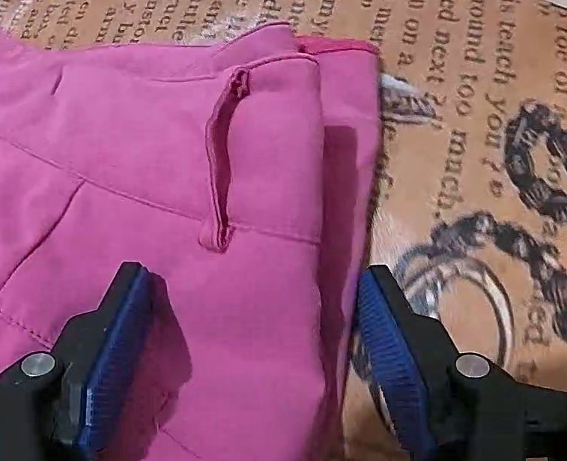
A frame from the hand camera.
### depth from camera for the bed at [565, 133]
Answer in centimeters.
~12.5 cm

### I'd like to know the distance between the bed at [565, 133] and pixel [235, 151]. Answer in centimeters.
~10.3 cm

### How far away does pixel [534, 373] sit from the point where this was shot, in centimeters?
~10.5 cm

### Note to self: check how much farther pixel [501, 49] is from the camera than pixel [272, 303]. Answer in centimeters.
~2.6 cm

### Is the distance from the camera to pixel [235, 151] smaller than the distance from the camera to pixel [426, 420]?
No

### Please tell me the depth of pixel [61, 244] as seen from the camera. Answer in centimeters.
~12.4 cm

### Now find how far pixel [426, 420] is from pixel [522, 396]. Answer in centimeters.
~1.8 cm

